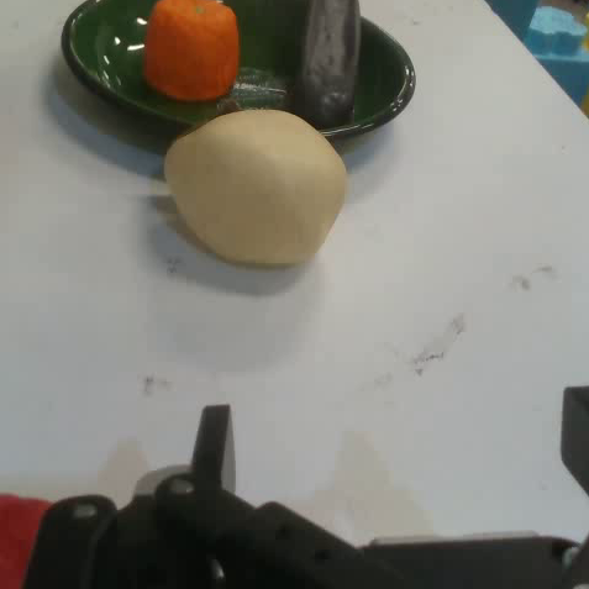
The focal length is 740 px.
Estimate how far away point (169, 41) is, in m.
0.46
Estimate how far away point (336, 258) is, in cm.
38.5
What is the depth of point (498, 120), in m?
0.52
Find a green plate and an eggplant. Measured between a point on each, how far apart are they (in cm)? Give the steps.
Green plate: pixel (103, 38), depth ~ 49.7 cm
Eggplant: pixel (322, 100), depth ~ 44.4 cm
Offset across the image ~ 15.1 cm
Depth offset = 49.7 - 44.4 = 5.3 cm
Total distance = sqrt(offset across the image**2 + depth offset**2) = sqrt(15.1**2 + 5.3**2) = 16.0 cm
